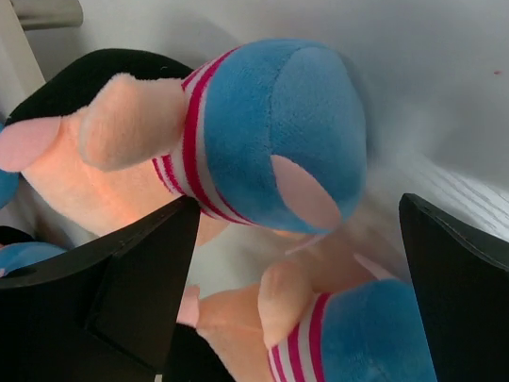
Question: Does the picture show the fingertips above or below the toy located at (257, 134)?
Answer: below

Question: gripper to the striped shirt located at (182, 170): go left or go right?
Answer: left

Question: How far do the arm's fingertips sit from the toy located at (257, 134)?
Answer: 5 centimetres

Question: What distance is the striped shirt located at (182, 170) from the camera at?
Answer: 13 centimetres

